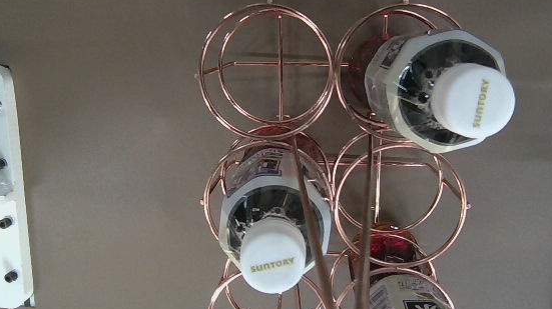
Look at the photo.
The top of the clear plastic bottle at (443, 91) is 21.4 cm above the table.
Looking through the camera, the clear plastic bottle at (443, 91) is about 19.6 cm away.
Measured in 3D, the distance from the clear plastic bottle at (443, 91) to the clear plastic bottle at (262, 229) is 10.1 cm.
